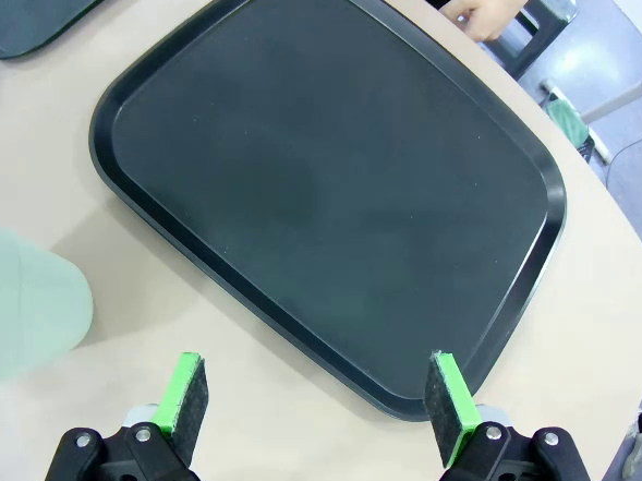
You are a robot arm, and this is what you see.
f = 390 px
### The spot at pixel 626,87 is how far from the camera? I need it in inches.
68.4 inches.

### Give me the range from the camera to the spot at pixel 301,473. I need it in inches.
9.6 inches.

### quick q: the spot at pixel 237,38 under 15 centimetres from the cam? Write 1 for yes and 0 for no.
0

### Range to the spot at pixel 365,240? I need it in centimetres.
27.5 centimetres.

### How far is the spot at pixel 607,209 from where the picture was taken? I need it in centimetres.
34.7 centimetres.

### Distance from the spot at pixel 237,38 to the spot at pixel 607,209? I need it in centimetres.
40.3 centimetres.

